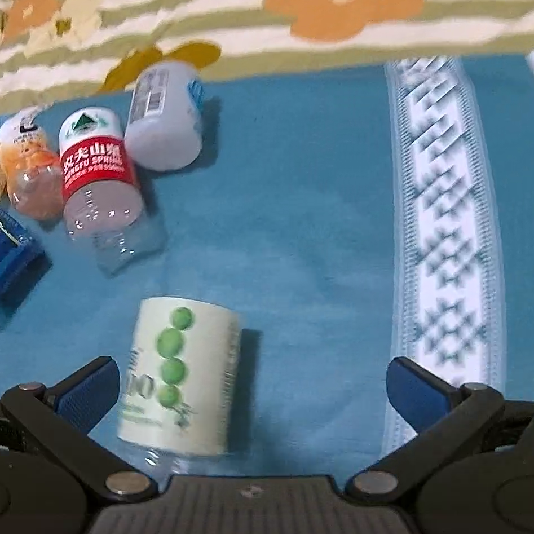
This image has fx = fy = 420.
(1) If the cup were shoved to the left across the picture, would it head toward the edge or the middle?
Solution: the edge
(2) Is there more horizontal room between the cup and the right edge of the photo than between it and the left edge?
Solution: yes
